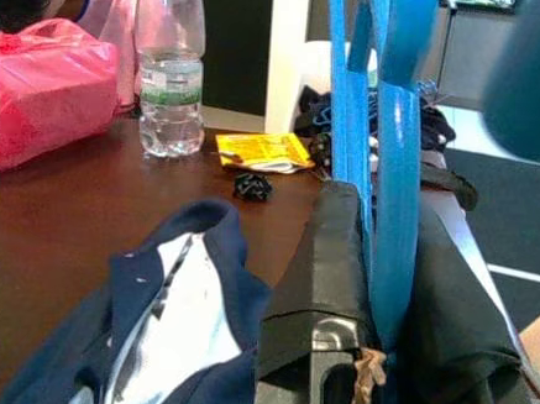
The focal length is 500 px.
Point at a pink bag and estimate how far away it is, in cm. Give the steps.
Location: (41, 94)
Edge pixels: (19, 34), (50, 149)
Size in the image = √((50 − 19)² + (149 − 34)²) = 119 px
Actual size ≈ 13.6 cm
Distance from the camera = focal length × actual size ÷ size in the image = 500 × 13.6 ÷ 119 = 57.1 cm
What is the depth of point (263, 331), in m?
0.065
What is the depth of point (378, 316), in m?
0.066
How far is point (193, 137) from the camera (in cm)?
62.4
